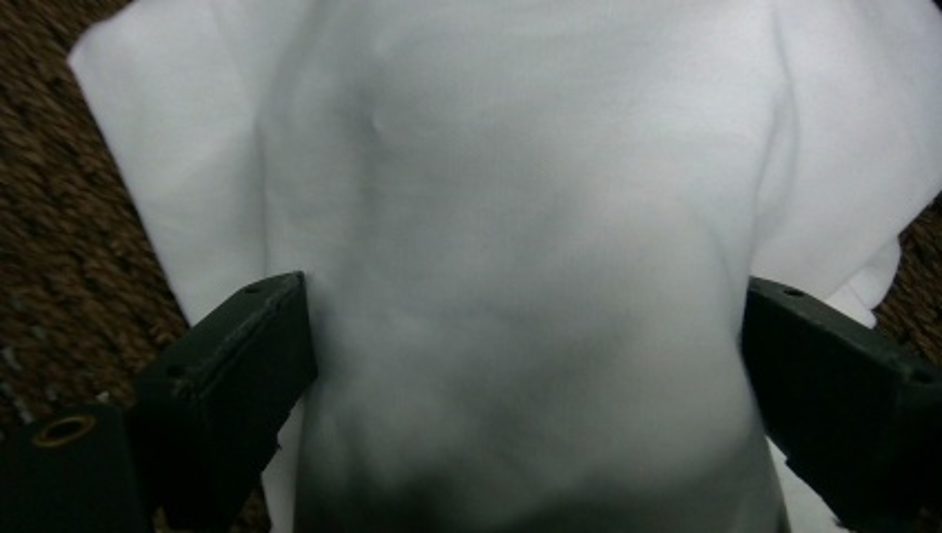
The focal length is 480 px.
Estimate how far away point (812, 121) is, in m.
0.102
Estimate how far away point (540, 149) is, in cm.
8.2
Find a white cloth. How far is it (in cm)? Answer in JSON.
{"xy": [523, 223], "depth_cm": 8.1}
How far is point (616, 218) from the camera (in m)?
0.077
